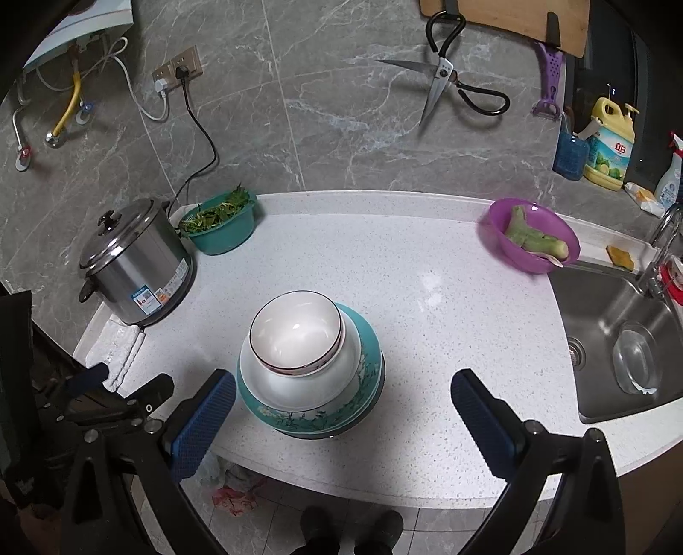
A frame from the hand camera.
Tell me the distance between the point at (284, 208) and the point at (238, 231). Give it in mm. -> 148 mm.
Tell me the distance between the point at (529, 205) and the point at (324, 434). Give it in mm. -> 623 mm.
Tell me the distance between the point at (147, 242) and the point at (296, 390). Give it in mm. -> 401 mm.
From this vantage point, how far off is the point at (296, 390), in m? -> 0.286 m.
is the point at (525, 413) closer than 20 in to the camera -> Yes.
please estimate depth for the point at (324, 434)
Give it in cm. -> 29.4 cm.
